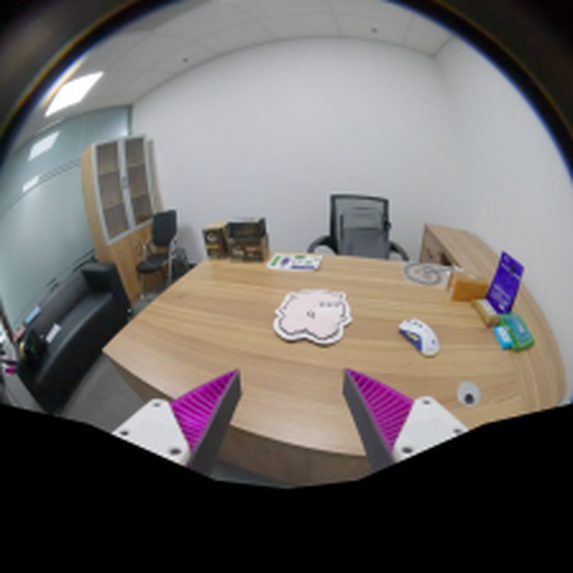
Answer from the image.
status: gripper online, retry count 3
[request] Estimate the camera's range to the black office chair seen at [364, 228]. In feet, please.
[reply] 4.4
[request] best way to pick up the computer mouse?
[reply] Grip it gently by its sides.
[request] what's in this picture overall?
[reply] A fisheye view of an office with a wooden desk holding a pinkish mat, a mouse and some small items, with chairs, a sofa and a cabinet around it and gripper jaws in front.
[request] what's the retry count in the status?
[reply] 3
